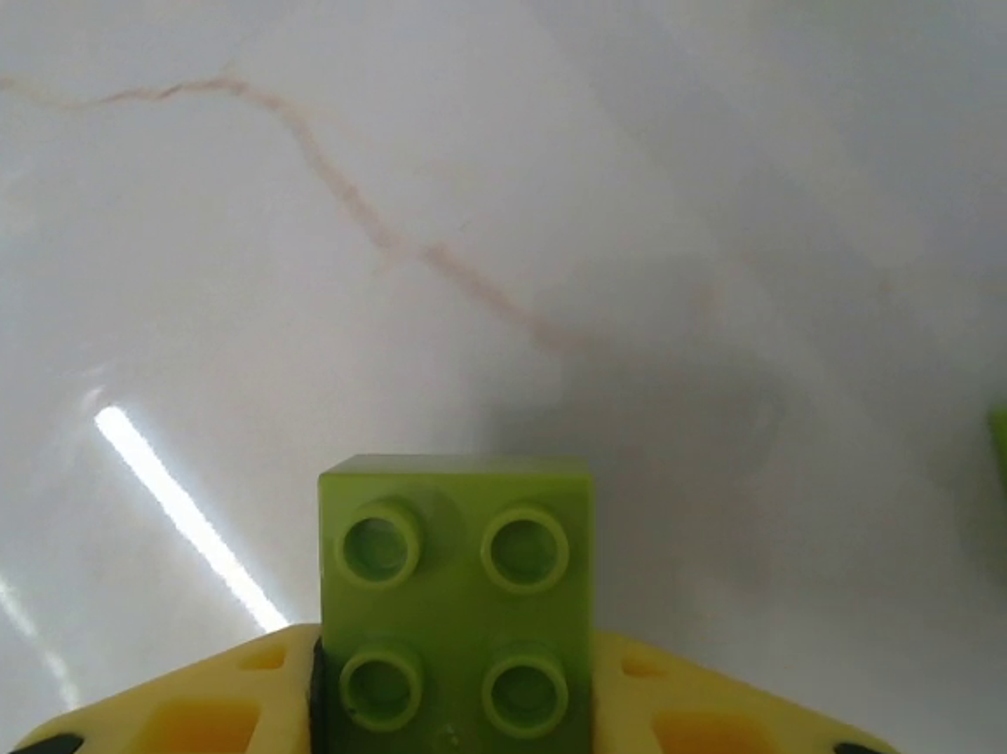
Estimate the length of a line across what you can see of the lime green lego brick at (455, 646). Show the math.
Physical span: about 3.0 cm
Opposite edges: (323, 646), (589, 646)
Apparent span = 589 - 323 = 266 px
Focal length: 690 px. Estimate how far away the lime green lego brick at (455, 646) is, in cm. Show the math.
Depth = focal length * physical span / apparent span = 690 * 3.0 / 266 = 7.8 cm
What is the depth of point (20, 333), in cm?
13.2
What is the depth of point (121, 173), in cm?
12.2
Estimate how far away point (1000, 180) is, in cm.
9.2
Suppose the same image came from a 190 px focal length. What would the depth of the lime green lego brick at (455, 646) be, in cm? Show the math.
Depth = focal length * physical span / apparent span = 190 * 3.0 / 266 = 2.1 cm
